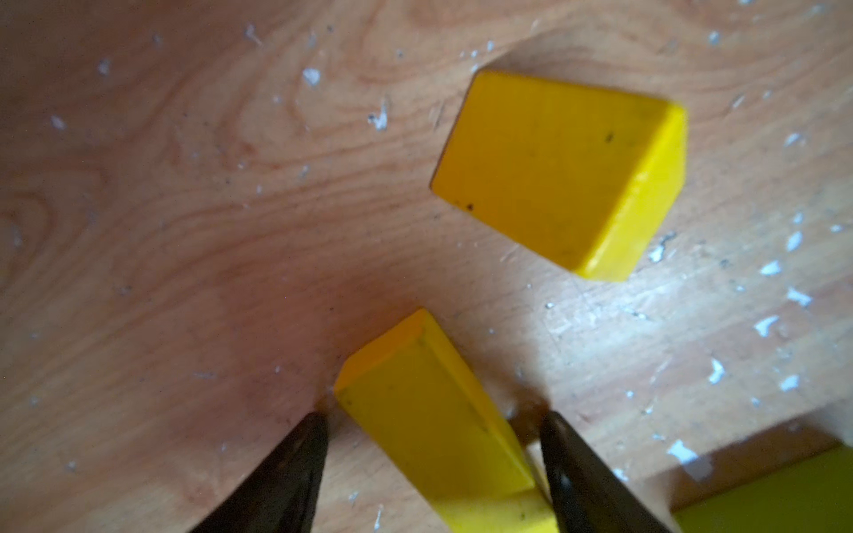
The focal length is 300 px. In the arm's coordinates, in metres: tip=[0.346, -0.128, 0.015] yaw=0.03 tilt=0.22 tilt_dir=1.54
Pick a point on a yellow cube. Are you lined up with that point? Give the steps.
Yellow cube: at (561, 163)
Where the gripper would land: (431, 427)
Gap right in the picture ≈ 0.025 m
Gap up in the picture ≈ 0.074 m
Picture right, in the arm's axes = (cos(yaw), sin(yaw)) = (cos(0.03), sin(0.03)) = (1.000, 0.030)
Picture up, in the arm's axes = (-sin(yaw), cos(yaw)) = (-0.030, 1.000)
Move = gap right · picture right + gap up · picture up = 0.025 · (1.000, 0.030) + 0.074 · (-0.030, 1.000) = (0.023, 0.075) m
New position = tip + move = (0.346, -0.128) + (0.023, 0.075) = (0.369, -0.053) m
Distance to move = √(0.023² + 0.075²) = 0.078 m
Lined up (within 0.02 m)? 0.078 ≥ 0.02, so no
